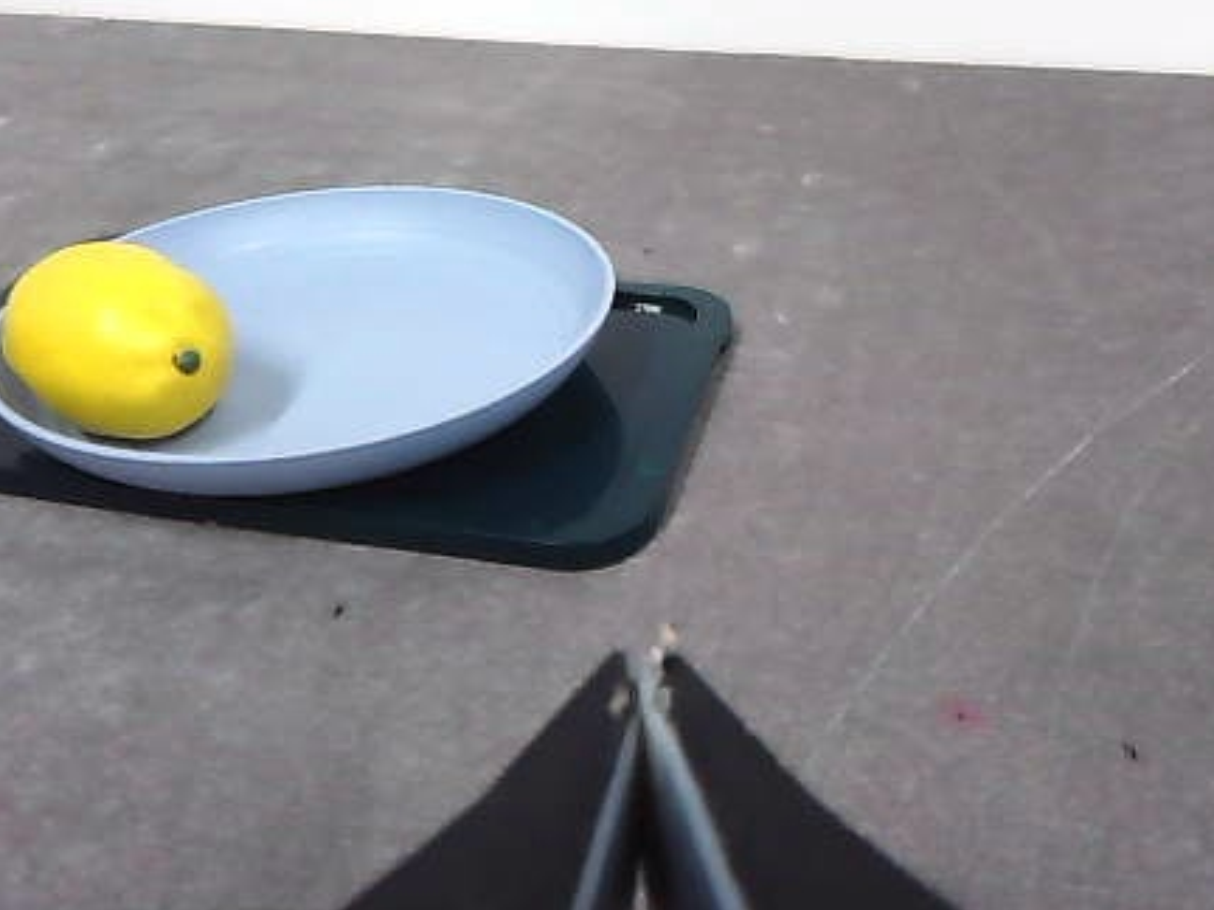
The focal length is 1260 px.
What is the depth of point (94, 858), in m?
0.267
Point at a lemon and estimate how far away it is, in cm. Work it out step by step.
Location: (119, 338)
Endpoints: (24, 275), (216, 402)
Apparent span = √((216 − 24)² + (402 − 275)²) = 230 px
Real span ≈ 6.6 cm
Distance from the camera = focal length × real span ÷ apparent span = 1260 × 6.6 ÷ 230 = 36.2 cm
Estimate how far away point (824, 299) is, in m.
0.484
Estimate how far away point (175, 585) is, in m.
0.343
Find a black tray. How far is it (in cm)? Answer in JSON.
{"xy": [560, 492], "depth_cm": 36.6}
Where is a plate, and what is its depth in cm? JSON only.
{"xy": [411, 318], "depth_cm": 45.0}
